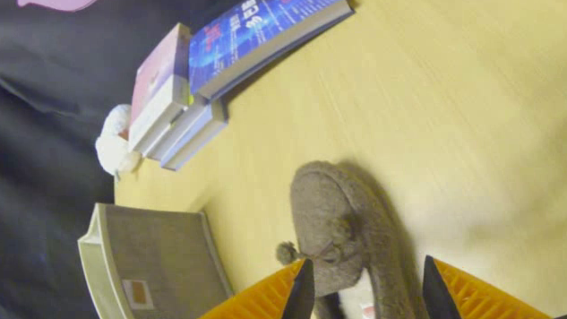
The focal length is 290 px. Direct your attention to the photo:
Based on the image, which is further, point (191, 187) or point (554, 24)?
point (191, 187)

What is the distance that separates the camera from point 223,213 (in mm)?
438

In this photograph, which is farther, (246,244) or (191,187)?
(191,187)

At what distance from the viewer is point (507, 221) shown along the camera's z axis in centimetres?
19.4

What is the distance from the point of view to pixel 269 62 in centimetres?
43.0

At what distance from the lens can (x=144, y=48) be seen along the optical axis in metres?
0.754

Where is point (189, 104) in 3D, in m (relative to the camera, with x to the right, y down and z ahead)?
(-0.150, -0.094, 0.437)

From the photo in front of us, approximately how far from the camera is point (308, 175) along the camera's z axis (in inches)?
10.38

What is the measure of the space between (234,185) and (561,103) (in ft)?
1.393

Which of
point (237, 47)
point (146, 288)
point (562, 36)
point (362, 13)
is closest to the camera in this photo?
point (562, 36)

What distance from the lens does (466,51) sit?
0.242 meters

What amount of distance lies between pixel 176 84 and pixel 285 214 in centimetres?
28.7

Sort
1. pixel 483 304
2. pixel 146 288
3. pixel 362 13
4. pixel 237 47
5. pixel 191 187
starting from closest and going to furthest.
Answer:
pixel 483 304 < pixel 146 288 < pixel 362 13 < pixel 237 47 < pixel 191 187

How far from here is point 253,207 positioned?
0.399 m

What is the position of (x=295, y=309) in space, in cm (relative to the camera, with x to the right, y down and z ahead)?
(0.0, 6.7, 10.3)

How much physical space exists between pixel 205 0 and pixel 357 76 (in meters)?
0.576

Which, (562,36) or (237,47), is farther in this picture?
(237,47)

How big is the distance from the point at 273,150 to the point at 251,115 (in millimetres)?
81

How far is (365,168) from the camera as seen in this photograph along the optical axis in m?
0.298

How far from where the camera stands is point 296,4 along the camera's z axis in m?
0.380

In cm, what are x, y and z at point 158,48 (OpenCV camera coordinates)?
(-29.5, -26.9, 57.2)

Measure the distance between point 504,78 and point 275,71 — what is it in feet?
1.006

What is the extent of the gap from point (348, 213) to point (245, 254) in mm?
222
